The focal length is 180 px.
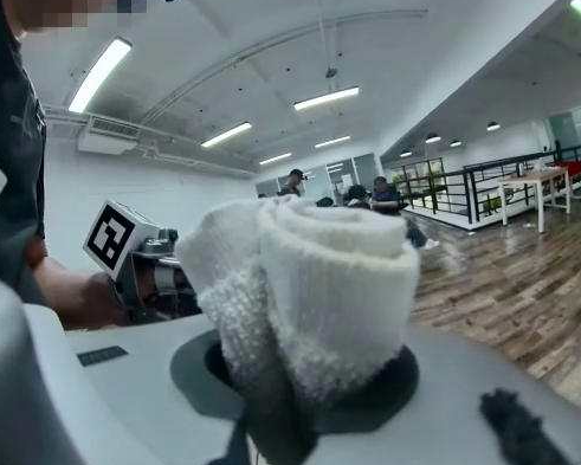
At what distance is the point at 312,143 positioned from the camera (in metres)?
5.619

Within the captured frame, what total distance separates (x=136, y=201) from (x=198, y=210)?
1.730 meters

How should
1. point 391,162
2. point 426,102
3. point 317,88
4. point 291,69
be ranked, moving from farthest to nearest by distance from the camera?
point 391,162, point 317,88, point 291,69, point 426,102

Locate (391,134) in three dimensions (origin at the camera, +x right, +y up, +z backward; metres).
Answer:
(3.077, 2.968, -4.471)

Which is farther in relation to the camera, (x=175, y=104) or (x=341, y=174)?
(x=341, y=174)

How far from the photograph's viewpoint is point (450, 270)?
5.058ft

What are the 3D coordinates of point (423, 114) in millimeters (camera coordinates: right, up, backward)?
(2567, 2249, -2479)

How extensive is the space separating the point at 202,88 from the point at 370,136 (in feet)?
16.780

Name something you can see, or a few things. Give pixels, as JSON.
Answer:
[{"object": "cloth", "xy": [309, 288]}]

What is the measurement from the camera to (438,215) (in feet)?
10.532

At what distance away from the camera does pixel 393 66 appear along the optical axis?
2616 millimetres

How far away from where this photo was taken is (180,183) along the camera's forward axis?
13.438ft

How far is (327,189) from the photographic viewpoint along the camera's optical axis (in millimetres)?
5406

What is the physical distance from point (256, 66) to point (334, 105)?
2.981 metres

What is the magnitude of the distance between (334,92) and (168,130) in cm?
400.2

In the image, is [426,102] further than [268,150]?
No

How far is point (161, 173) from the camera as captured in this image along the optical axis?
11.699ft

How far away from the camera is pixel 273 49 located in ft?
6.735
